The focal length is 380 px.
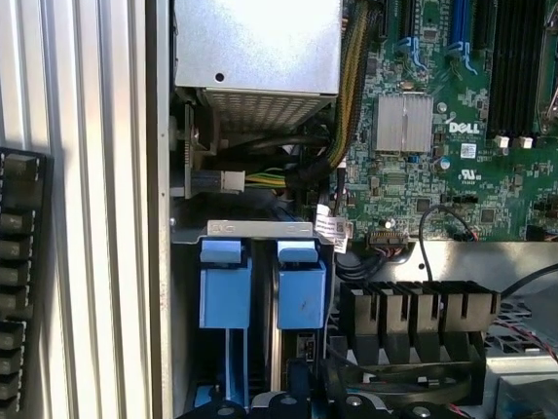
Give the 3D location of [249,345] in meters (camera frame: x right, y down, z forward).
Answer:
(-0.016, 0.073, 0.203)

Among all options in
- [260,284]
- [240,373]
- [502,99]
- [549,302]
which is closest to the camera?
[260,284]

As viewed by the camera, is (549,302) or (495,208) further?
(495,208)

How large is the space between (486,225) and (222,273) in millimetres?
248

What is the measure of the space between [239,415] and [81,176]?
0.26m

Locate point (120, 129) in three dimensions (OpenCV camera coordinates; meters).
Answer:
(-0.122, -0.062, 0.297)

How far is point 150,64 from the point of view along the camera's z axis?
136 millimetres

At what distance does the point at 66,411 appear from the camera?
0.32m

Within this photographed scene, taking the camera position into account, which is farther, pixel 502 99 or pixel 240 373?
pixel 502 99

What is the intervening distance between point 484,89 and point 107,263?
32.9 cm

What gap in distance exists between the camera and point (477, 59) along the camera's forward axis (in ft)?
0.97

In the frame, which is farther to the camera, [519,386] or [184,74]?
[519,386]

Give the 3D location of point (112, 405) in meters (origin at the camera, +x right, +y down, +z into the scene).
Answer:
(-0.144, 0.169, 0.323)

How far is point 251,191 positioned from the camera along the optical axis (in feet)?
0.79

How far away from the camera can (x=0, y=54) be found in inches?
11.12

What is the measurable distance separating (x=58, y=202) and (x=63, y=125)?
59 mm

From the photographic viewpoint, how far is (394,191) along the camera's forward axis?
30.0cm

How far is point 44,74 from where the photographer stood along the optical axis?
28.7 centimetres

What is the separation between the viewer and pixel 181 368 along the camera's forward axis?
175mm

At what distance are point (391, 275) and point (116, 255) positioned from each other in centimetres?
22.6

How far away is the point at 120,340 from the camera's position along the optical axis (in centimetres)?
31.6

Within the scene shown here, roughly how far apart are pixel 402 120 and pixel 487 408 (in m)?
0.20

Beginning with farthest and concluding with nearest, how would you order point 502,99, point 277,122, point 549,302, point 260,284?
point 502,99, point 549,302, point 277,122, point 260,284
